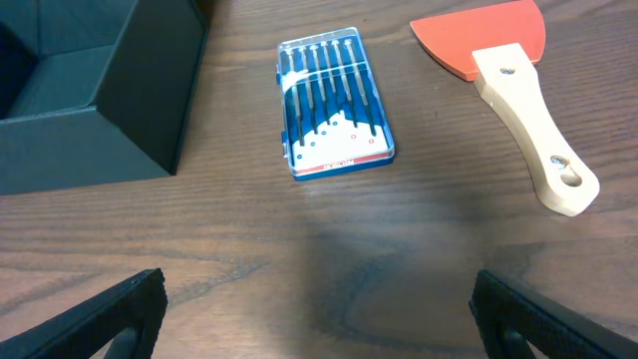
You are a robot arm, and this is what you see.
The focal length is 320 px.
Is it the case that point 252,52 lies farther from the camera than point 464,306? Yep
I'd like the distance from the camera to point 483,255. Use cm. Roughly is fine. Tell me briefly. The depth is 18 centimetres.
What's the camera's distance to point 195,157 in cm? Roughly is fine. Tell me briefly. It's roughly 25 centimetres from the lens.
how far away is point 195,157 from point 35,51
Use cm. Roughly is fine. Tell me briefly. About 25 centimetres apart.
From this vantage point, how far off is point 53,166 in cm? Roughly is fine. Tell me briefly. Somewhere near 21 centimetres.
Tell me the distance from the viewpoint to point 236,243. Use cm. Roughly is fine. Tell me briefly. I'd say 21 centimetres.
Measure how far point 483,255 and point 252,52 are from each other. Use cm. Roughly is fine. Tell me briefly. approx 25 centimetres
Along the viewing direction, how far away is point 35,51 in cm? Roughly is fine. Tell me briefly. Approximately 34 centimetres.
